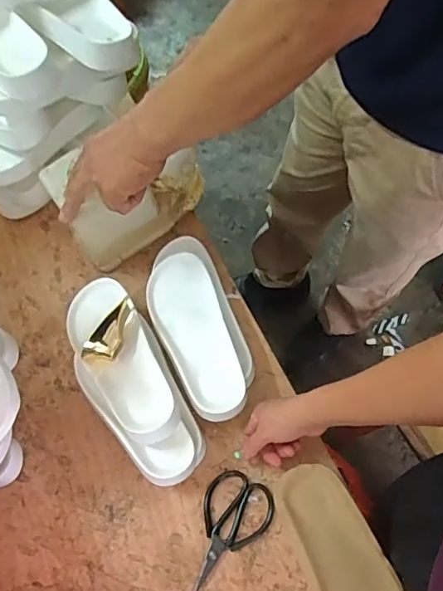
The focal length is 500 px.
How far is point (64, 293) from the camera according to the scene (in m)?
0.775

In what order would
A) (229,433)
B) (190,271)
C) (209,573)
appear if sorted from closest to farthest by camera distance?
1. (209,573)
2. (229,433)
3. (190,271)

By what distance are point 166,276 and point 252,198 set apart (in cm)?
107.1

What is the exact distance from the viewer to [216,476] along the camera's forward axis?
24.62 inches

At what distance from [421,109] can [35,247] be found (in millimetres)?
564

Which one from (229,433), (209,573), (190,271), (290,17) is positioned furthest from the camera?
(190,271)

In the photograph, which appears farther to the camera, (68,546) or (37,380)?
(37,380)

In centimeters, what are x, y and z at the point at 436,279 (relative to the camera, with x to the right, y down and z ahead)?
(62.4, -2.1, 149.4)

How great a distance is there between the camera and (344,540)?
0.554 m

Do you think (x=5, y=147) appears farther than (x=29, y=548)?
Yes

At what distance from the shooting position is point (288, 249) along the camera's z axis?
127.2cm

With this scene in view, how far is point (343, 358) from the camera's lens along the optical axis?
1.405m

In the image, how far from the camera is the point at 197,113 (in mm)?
529

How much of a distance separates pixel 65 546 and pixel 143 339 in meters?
0.288

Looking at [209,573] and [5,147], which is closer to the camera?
[209,573]

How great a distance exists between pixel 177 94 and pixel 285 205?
24.31 inches

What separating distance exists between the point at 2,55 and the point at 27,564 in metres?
0.631

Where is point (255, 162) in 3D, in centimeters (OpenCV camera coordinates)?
(10.9, -39.2, 178.1)

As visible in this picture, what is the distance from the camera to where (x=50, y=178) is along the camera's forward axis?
0.732 metres

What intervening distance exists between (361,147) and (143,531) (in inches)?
24.01

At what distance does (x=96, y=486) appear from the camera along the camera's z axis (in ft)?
2.066

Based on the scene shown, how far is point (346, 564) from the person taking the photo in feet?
1.778

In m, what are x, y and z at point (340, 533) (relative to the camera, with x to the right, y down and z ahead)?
(0.145, 0.294, 0.559)
